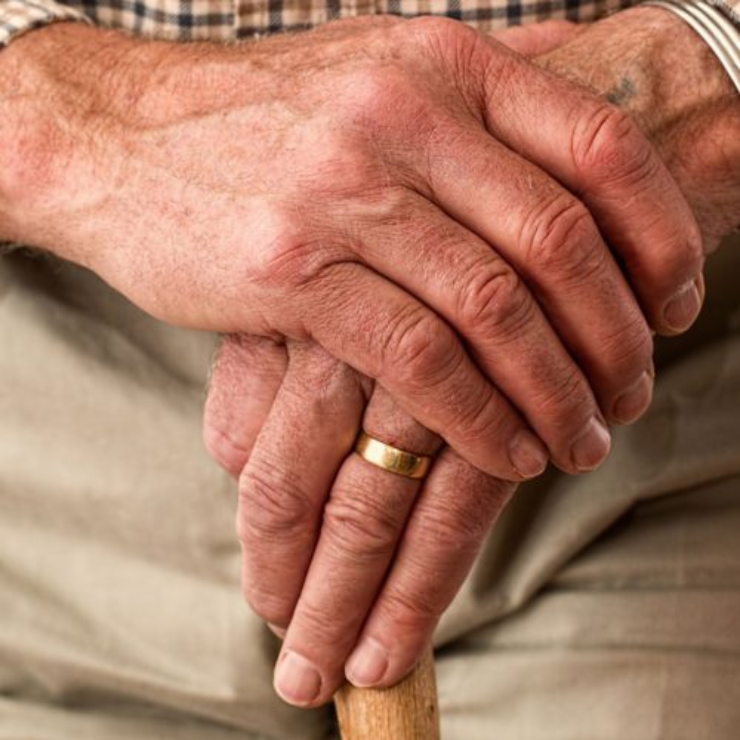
the gold wedding ring measured length: 2.2 centimeters
estimated depth of the gold wedding ring: 55.3 centimeters
